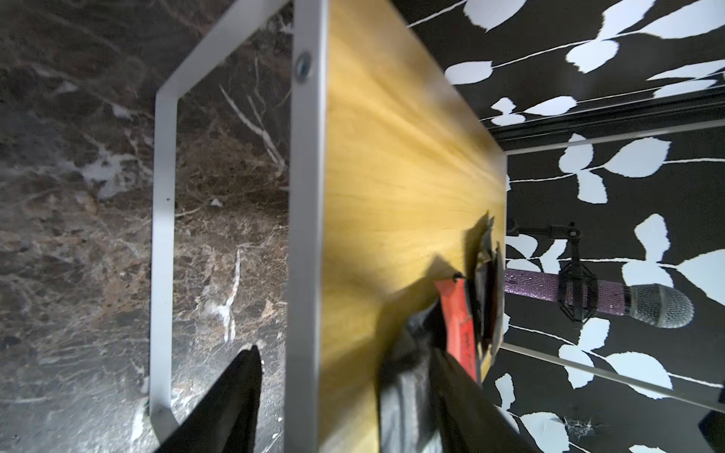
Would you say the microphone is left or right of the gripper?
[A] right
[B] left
A
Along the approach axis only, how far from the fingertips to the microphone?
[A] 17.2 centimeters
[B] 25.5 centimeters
A
